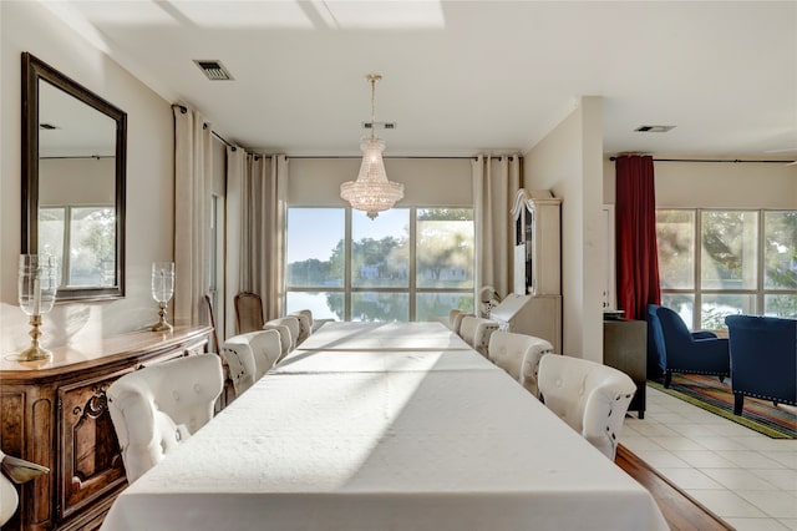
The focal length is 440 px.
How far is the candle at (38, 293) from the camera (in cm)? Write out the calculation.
Opposite edges: (38, 275), (37, 316)
True span ≈ 19.1 cm
Span in pixels = √((38 - 37)² + (316 - 275)²) = 41 px
Distance = focal length · true span / span in pixels = 440 · 19.1 / 41 = 205.0 cm
